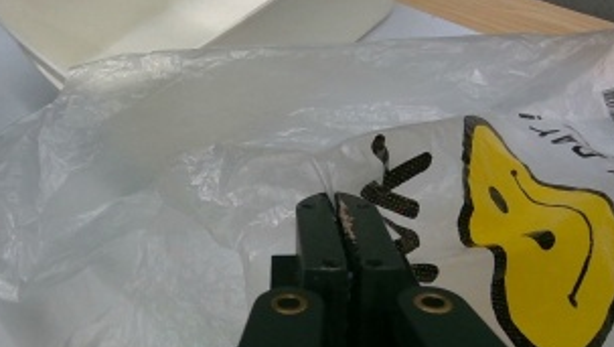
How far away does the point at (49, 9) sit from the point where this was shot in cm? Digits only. 34.1
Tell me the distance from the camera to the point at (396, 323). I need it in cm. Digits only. 6.9
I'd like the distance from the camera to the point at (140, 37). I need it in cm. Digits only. 40.2
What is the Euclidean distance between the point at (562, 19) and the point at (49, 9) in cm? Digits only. 42.6
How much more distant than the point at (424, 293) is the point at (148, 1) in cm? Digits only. 33.5
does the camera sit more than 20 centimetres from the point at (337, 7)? Yep
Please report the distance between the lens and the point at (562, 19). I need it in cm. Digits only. 39.3
